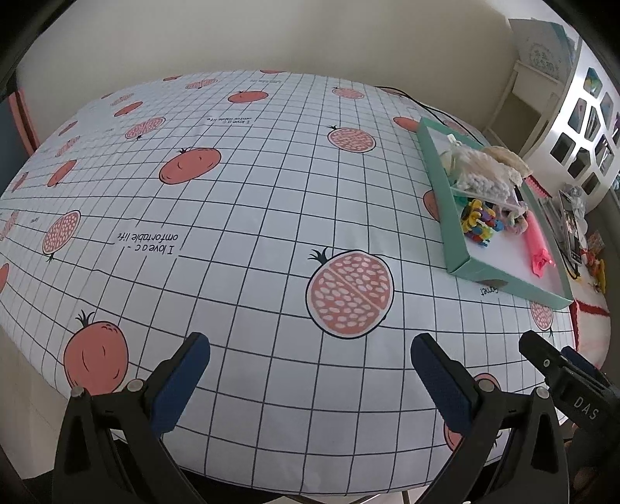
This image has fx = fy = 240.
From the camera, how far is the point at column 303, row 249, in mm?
179
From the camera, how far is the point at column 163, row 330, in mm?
134
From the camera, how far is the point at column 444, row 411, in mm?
67
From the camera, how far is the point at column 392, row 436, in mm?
117
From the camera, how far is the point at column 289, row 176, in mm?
220
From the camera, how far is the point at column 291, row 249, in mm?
177
